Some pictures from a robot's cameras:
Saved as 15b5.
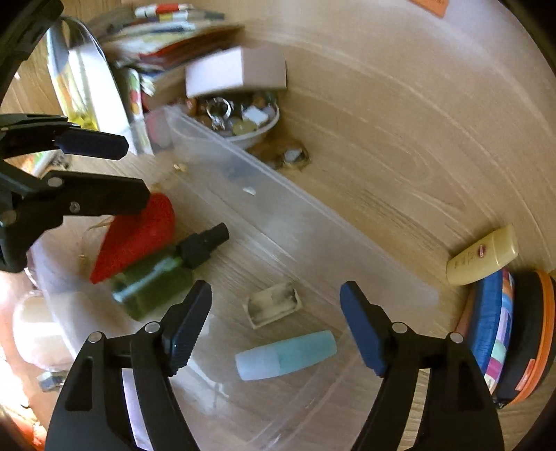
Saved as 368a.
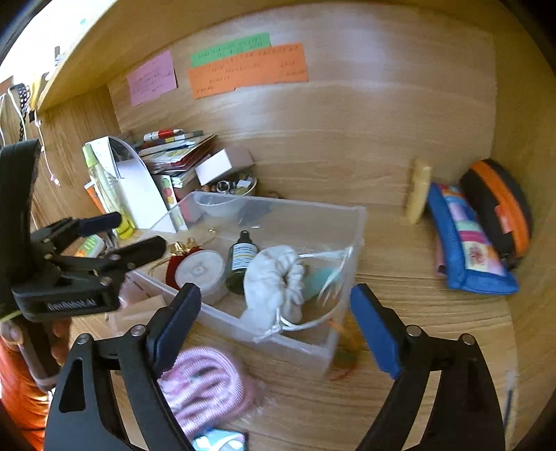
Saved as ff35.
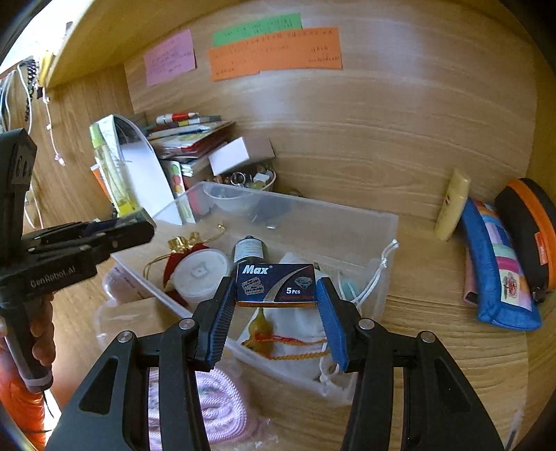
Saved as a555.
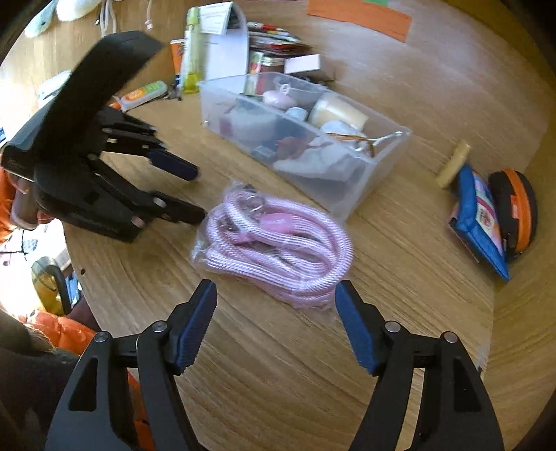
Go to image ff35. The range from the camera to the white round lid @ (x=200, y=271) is 20.9 cm.
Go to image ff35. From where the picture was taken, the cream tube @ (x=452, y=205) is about 20.6 cm away.
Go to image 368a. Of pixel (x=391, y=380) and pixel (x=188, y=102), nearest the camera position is pixel (x=391, y=380).
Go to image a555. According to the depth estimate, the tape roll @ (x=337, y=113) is 23.1 cm from the camera.
